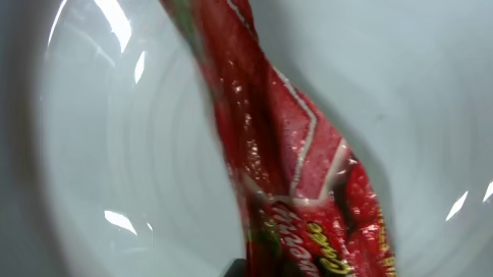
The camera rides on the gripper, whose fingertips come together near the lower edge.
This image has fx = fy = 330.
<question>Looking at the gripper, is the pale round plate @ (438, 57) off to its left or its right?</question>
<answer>Right.</answer>
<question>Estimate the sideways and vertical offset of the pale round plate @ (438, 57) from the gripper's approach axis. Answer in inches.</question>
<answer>Right 1.8 inches; up 2.3 inches.</answer>
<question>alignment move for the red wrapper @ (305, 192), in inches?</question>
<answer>Right 0.4 inches; up 1.0 inches.</answer>
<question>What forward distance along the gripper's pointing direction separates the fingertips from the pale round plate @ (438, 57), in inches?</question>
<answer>About 0.6 inches.</answer>
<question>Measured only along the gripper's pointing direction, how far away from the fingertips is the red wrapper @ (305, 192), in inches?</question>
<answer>About 0.2 inches.</answer>
